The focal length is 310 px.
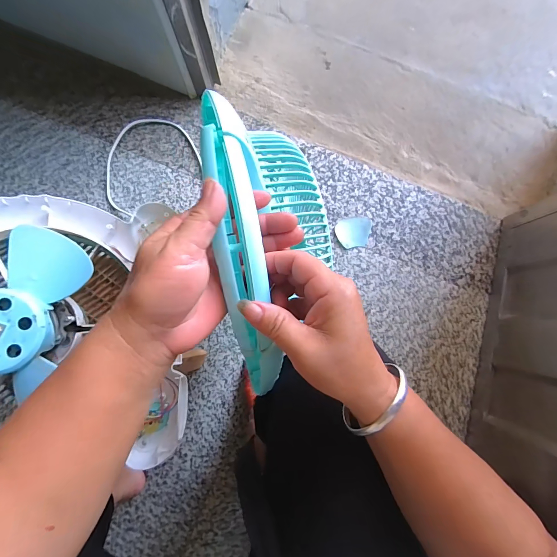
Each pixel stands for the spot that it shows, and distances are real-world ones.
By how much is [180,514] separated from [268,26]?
1.180 m

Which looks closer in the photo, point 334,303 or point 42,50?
point 334,303

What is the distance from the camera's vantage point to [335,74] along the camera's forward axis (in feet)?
2.583

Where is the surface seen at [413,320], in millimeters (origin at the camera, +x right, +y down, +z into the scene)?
(312, 97, 709)

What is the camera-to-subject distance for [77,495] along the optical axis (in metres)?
0.175

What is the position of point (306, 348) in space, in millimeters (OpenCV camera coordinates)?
(18, 44, 193)

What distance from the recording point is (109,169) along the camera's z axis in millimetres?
721

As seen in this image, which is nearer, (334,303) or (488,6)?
(334,303)

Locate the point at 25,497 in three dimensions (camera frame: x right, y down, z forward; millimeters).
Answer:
(-129, 112, 157)

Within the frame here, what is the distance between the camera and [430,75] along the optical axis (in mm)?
786

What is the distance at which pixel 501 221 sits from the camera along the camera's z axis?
73.5cm

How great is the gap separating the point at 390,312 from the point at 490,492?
1.680ft

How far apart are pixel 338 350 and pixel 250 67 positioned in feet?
2.732

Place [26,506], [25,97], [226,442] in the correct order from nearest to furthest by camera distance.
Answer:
[26,506] → [226,442] → [25,97]

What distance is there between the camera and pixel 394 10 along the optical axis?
0.807m

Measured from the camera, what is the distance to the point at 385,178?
743mm

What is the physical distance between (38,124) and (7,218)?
47.8 cm

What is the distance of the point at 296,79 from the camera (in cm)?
78.2

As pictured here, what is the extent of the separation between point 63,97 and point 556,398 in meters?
1.216

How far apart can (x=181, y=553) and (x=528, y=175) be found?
1.180 metres

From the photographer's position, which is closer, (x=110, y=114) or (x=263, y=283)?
(x=263, y=283)

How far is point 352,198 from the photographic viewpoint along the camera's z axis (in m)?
0.736

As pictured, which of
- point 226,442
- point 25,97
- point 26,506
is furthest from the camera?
point 25,97
